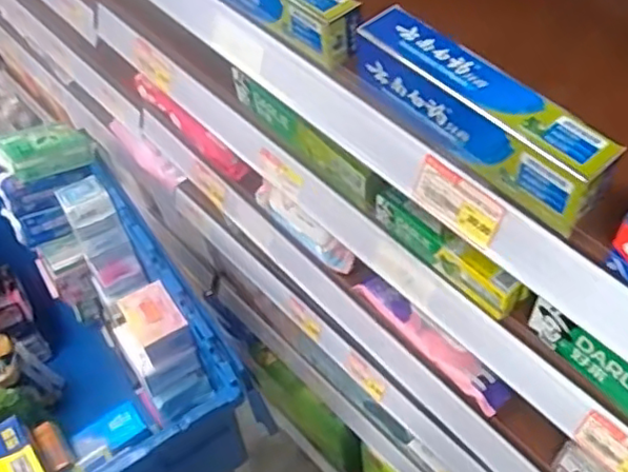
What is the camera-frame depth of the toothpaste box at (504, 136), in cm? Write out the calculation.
Edge pixels: (354, 40), (596, 194)
Physical size parallel to the image plane ≈ 18.9 cm
Apparent size = √((596 - 354)² + (194 - 40)²) = 287 px
Focal length ≈ 660 px
Distance from the camera = focal length · physical size / apparent size = 660 · 18.9 / 287 = 43.5 cm
